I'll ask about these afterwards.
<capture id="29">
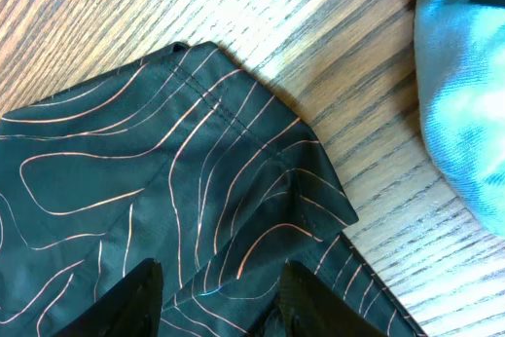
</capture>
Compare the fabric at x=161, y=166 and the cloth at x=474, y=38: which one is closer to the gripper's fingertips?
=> the fabric
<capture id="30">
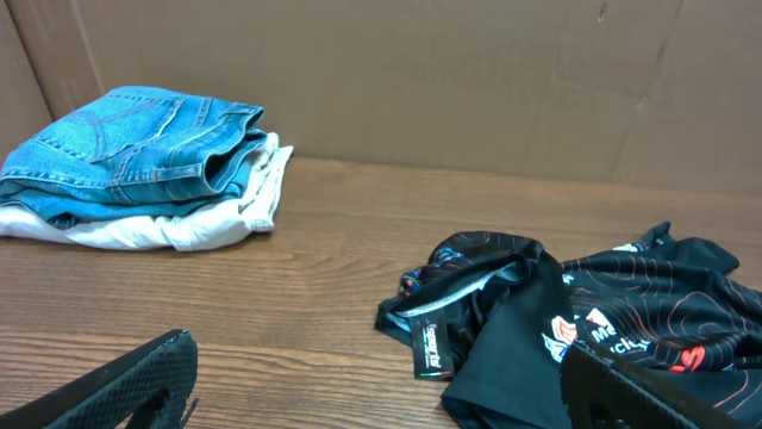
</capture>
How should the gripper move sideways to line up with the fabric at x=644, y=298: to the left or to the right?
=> right
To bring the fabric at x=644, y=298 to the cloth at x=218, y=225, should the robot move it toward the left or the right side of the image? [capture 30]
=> left
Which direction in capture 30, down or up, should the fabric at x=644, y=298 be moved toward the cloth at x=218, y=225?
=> up
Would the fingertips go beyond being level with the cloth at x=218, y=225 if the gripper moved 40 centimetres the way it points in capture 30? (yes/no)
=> yes
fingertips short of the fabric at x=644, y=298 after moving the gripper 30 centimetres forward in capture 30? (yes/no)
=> no
